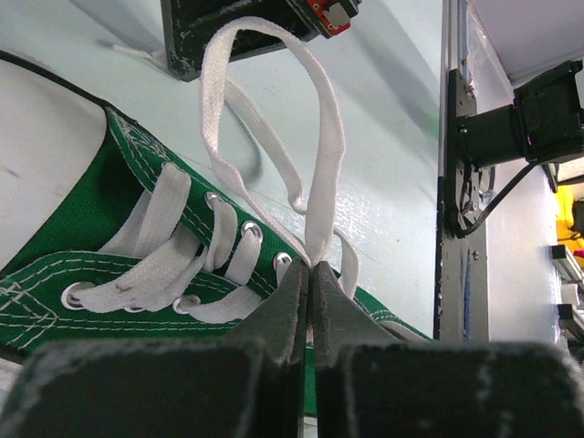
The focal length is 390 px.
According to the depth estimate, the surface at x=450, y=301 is 379 mm from the camera.
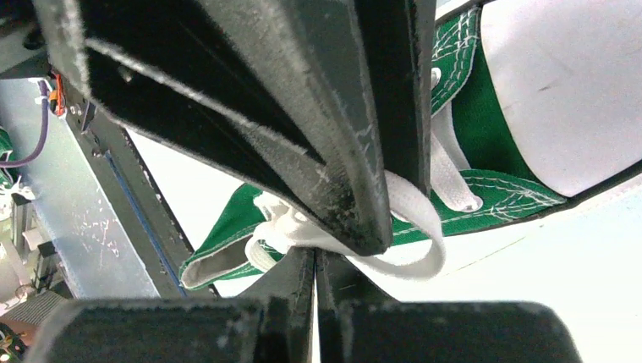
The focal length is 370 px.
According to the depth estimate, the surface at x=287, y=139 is 72 mm from the camera.
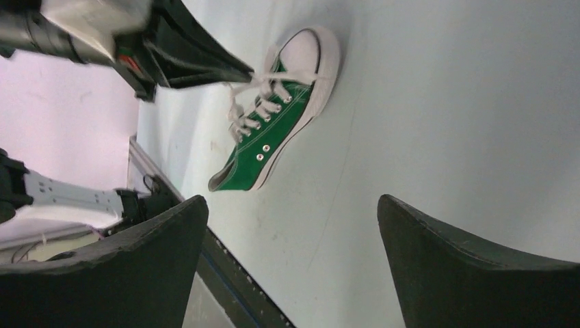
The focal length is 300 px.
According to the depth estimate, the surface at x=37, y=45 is 213 mm from the camera.
